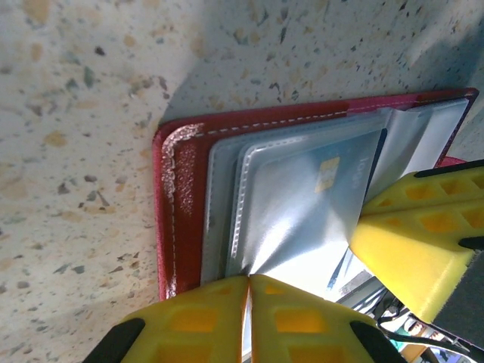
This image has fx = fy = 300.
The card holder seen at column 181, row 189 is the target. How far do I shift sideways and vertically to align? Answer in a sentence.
Before approaching the card holder seen at column 181, row 189, the arm must first move 1.4 cm to the left and 4.2 cm up.
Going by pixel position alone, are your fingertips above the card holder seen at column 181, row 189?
No.
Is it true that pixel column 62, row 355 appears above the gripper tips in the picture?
No.
